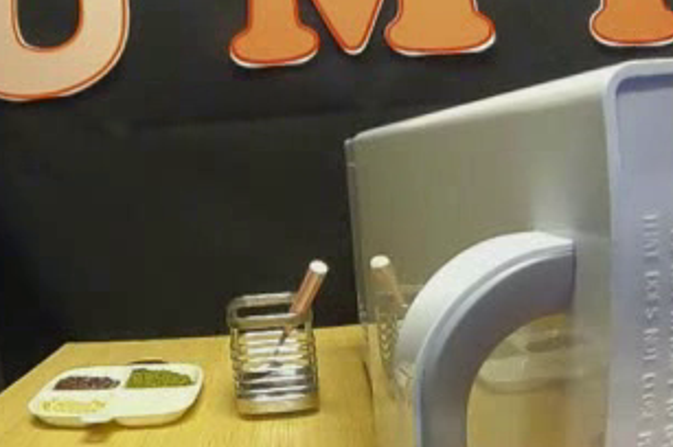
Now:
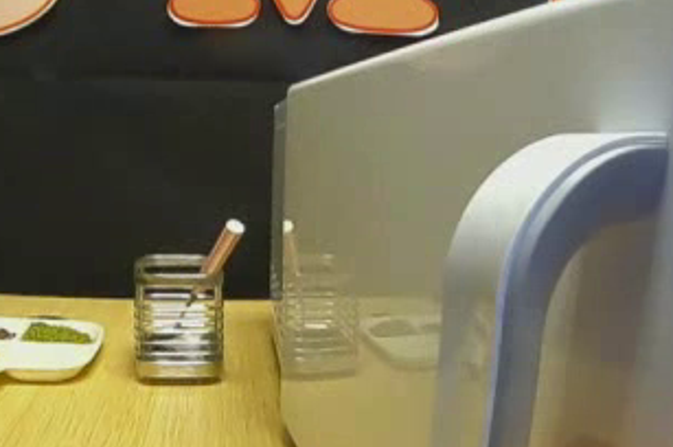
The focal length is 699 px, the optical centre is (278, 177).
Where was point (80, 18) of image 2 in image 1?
[146, 70]
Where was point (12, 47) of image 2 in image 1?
[84, 104]
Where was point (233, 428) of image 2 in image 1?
out of view
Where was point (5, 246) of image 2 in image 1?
[101, 297]
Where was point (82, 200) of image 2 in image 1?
[171, 244]
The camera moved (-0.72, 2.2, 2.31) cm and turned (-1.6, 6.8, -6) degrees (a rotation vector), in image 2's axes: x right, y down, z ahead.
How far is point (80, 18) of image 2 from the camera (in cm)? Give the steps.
Same point in image 1: (146, 70)
Lens distortion: too large to triangulate
Estimated depth ≈ 89.7 cm
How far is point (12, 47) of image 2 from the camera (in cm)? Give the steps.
Same point in image 1: (84, 104)
Lens distortion: too large to triangulate
Estimated depth ≈ 89.0 cm
